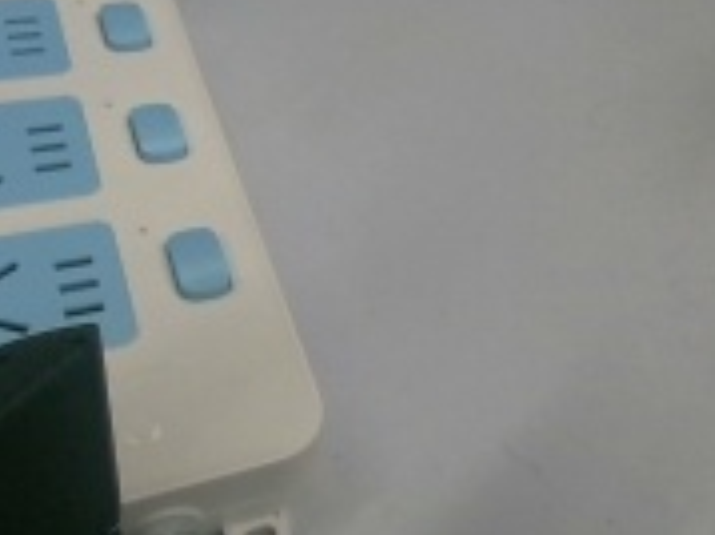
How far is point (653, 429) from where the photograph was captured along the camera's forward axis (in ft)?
0.71

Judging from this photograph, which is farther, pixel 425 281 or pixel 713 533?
pixel 425 281

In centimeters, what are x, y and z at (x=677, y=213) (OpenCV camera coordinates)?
(10.2, -1.7, 26.8)

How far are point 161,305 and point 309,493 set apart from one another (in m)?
0.05

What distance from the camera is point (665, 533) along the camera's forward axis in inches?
7.81

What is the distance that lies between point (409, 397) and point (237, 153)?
0.09 metres

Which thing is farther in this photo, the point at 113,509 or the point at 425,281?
the point at 425,281

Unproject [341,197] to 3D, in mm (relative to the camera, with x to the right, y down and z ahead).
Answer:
(-4, -20, 254)

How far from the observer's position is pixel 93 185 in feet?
0.68

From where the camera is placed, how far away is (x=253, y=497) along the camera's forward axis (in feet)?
0.58

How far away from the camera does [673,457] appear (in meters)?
0.21

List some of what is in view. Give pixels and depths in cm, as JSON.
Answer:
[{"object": "blue switch", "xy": [157, 129], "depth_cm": 21.8}]

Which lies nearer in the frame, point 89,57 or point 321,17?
point 89,57

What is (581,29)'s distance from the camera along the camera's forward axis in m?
0.32

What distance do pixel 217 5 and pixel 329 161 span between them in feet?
0.26

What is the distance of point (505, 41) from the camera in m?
0.31

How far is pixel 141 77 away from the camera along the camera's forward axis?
0.23m

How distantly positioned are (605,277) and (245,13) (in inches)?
5.90
